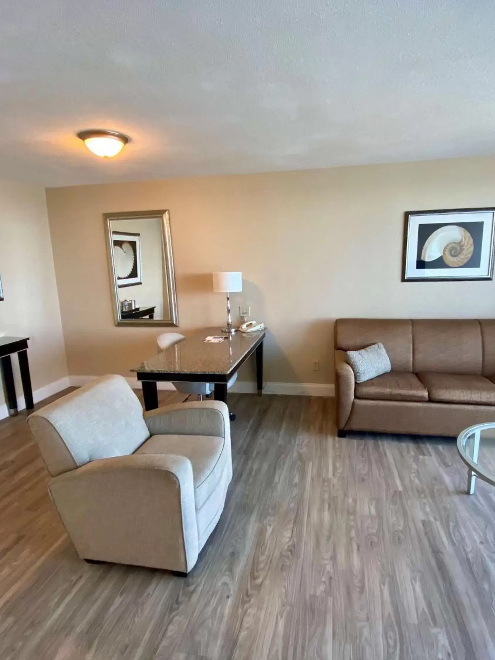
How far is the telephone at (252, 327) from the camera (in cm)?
378.3
